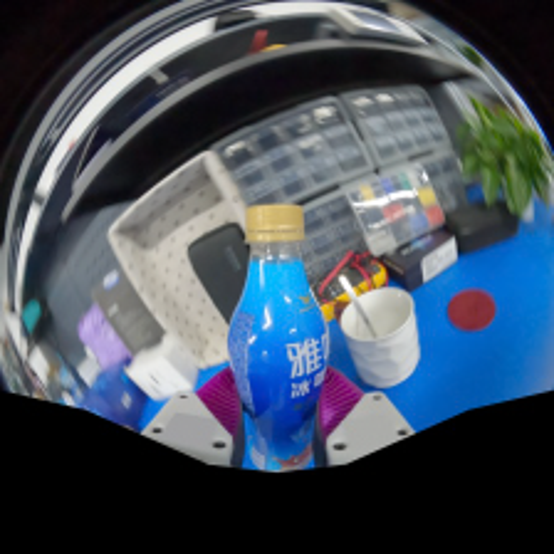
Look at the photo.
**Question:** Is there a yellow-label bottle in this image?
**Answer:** no

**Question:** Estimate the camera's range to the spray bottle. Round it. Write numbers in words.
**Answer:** can't see any spray bottle

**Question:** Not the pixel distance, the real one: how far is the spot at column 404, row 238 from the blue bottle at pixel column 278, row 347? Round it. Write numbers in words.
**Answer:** thirty-seven centimetres

